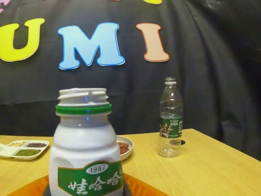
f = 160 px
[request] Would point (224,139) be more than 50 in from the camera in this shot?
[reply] No
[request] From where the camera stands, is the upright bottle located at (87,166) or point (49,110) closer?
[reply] The upright bottle located at (87,166)
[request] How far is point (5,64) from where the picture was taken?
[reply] 26.4 in
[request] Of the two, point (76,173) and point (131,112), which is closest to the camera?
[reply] Point (76,173)
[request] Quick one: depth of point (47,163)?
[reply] 12.5 in
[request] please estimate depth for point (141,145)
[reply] 19.8 in
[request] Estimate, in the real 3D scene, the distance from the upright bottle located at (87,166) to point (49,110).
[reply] 29.0 in
